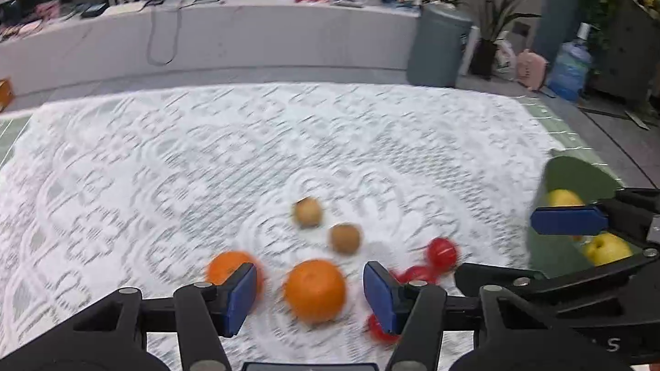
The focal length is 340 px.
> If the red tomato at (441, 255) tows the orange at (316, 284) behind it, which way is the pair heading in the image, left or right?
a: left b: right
b
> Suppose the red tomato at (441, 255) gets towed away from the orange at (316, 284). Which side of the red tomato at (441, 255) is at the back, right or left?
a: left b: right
a
